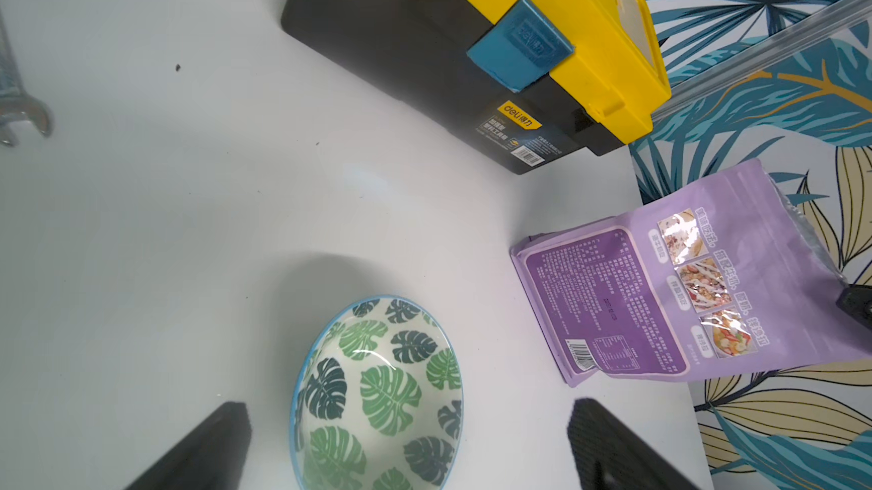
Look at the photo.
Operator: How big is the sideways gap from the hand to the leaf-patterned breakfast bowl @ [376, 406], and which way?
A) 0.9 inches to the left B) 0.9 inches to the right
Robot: A
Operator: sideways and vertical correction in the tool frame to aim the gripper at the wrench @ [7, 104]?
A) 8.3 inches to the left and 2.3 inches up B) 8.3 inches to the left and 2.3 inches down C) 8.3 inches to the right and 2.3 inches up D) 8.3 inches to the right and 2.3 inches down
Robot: A
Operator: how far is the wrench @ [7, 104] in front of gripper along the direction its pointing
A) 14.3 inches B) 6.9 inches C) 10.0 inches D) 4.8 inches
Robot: D
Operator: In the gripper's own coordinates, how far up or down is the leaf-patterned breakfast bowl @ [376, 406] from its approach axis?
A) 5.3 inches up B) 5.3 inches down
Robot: B
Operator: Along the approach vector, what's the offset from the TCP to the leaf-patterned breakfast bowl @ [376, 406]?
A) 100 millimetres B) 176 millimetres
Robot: A
